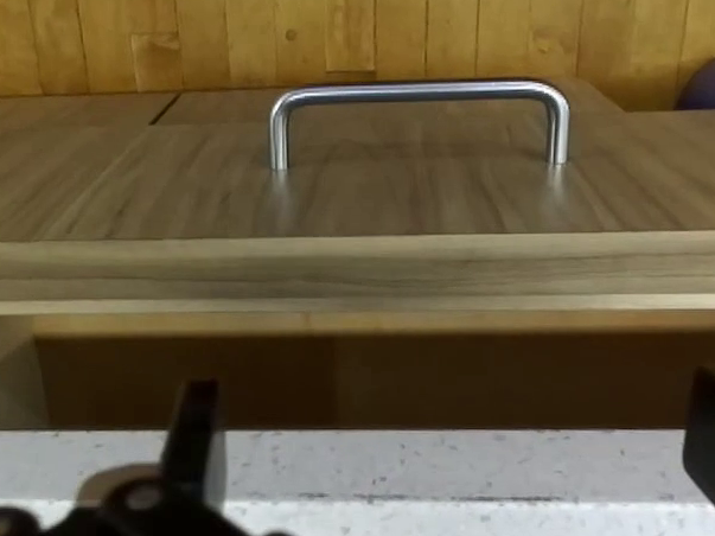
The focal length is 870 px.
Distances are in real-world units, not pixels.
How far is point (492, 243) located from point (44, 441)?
0.497 feet

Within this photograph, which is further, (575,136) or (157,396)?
(157,396)

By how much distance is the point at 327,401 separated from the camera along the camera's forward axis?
1.304 ft

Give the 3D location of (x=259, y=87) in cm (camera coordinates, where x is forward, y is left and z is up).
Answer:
(104.2, 11.9, 21.6)

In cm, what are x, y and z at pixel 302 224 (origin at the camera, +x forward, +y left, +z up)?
(26.9, 1.7, 1.3)

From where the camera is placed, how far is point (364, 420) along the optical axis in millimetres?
401

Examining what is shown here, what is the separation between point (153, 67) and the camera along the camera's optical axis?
1.032 m

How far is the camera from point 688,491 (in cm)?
24.1

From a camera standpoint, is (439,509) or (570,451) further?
(570,451)

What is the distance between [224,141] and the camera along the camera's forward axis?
36.6 centimetres

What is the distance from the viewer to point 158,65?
103.2cm

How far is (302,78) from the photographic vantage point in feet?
3.407

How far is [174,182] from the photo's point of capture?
313 millimetres

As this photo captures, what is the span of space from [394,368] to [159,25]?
29.43 inches

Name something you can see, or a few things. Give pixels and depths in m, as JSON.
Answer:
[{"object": "pulled-out wooden drawer", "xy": [190, 190], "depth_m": 0.304}]

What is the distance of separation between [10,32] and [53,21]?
56 millimetres

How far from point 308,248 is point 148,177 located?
0.303 ft

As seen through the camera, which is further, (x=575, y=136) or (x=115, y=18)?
(x=115, y=18)
